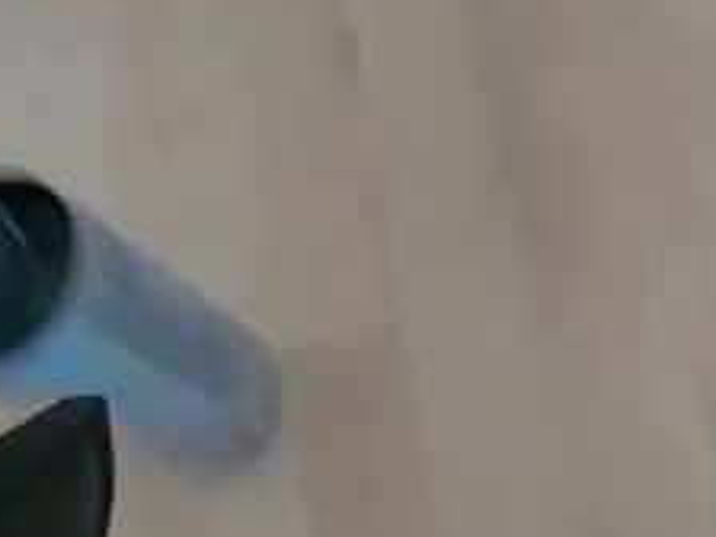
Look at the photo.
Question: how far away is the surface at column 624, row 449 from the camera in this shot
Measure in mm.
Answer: 355

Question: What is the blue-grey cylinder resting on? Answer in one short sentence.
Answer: The blue-grey cylinder is on a pale, wood-look surface.

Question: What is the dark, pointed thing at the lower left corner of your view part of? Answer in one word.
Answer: Gripper

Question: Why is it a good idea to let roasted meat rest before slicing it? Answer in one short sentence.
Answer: Resting helps the meat keep more of its juices when it is cut.

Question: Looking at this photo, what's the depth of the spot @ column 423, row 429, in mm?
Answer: 376

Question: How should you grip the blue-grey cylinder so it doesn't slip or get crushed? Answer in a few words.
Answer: Gently, across its curved sides.

